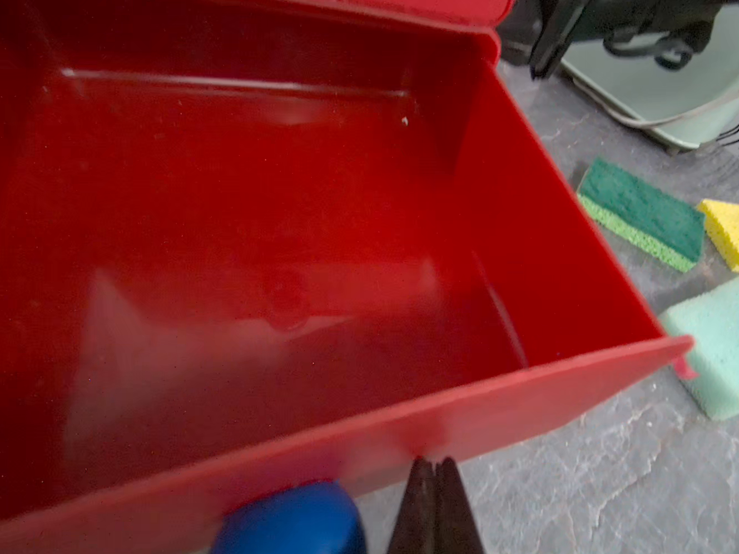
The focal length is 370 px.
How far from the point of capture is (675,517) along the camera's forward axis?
18.5 cm

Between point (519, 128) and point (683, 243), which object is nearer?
point (519, 128)

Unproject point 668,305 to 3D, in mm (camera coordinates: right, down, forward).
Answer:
(241, 22, 267)

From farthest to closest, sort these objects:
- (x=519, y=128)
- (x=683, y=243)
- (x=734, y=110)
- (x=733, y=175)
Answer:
(x=733, y=175) > (x=734, y=110) > (x=683, y=243) > (x=519, y=128)

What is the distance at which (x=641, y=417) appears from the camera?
0.21 m

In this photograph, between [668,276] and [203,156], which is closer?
[203,156]

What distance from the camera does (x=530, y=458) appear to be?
0.20m

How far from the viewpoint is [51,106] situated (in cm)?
19.0

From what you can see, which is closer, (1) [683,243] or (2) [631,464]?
(2) [631,464]

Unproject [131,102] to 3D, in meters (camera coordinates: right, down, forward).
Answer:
(-0.111, -0.079, 0.197)

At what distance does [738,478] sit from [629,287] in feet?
0.64

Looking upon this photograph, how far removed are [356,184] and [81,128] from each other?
0.12 metres

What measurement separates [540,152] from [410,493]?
13.3 cm

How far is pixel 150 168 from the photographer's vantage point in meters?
0.18

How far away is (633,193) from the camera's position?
308mm

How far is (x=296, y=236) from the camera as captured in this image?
17.4cm

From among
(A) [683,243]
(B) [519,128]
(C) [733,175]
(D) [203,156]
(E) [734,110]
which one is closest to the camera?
(B) [519,128]

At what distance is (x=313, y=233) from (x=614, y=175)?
304 millimetres

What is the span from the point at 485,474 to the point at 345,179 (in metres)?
0.16

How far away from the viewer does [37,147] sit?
18.0cm

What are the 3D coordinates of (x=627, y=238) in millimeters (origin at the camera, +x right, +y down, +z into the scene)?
(233, -33, 302)

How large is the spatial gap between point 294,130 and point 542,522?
22.8 centimetres

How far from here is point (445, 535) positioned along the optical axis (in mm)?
68
